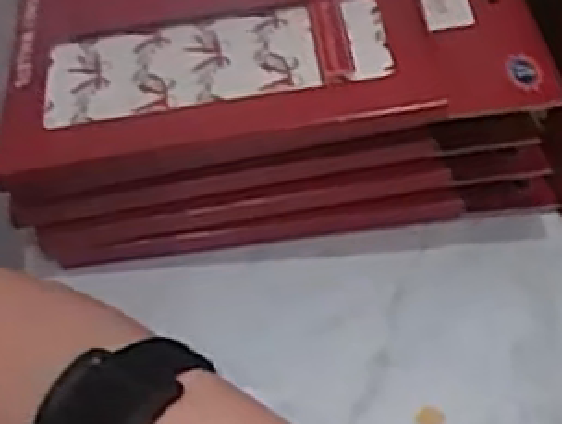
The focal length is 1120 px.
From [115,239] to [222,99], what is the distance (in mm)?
84

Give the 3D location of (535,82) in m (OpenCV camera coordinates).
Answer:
(0.109, -0.056, 0.474)

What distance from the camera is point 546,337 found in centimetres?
47.2

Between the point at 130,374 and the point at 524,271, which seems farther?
the point at 524,271

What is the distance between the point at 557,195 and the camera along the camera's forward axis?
0.530 meters

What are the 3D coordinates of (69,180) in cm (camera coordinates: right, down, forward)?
(-8.5, -1.3, 46.4)

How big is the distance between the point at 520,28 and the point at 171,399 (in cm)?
24.9

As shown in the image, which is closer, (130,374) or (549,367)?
(130,374)

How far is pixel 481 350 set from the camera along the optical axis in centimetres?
46.6

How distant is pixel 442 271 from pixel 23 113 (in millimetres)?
196

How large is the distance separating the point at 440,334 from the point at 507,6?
0.515ft

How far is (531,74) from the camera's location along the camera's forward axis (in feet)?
1.557

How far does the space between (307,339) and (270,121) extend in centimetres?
9.4

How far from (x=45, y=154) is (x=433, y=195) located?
17.5cm

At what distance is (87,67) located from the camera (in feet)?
1.614

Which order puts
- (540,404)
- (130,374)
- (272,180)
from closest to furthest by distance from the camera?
(130,374) → (540,404) → (272,180)

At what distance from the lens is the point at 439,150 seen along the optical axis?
49.4 cm

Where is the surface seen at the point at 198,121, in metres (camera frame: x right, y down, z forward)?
(-0.033, -0.037, 0.456)

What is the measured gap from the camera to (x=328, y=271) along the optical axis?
0.507 meters

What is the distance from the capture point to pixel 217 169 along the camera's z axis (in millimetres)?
479

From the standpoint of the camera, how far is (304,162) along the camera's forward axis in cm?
48.5

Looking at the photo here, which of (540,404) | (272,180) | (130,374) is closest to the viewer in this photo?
(130,374)

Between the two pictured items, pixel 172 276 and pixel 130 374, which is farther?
pixel 172 276
